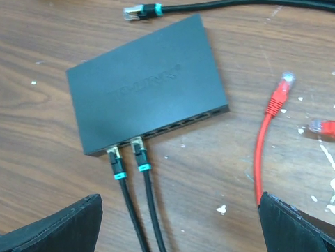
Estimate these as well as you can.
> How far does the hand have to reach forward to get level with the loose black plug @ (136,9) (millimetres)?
245 mm forward.
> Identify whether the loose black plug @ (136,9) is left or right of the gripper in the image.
Left, no doubt.
